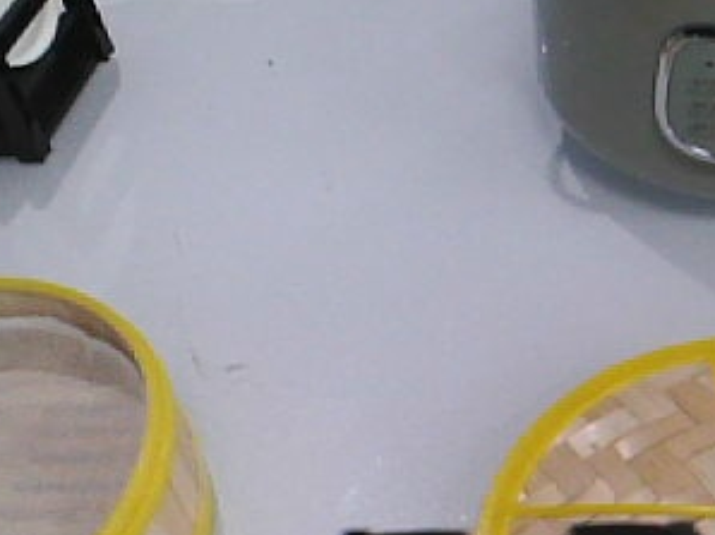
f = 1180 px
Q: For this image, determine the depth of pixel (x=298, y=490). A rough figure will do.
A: 517 mm.
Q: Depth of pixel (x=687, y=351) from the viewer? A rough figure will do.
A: 502 mm.
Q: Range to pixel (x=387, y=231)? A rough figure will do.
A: 631 mm.
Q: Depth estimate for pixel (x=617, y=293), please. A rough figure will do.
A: 565 mm.
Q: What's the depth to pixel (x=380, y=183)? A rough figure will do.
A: 663 mm.
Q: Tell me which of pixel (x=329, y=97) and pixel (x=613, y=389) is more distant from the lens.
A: Pixel (x=329, y=97).
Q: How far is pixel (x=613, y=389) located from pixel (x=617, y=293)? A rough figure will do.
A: 83 mm.
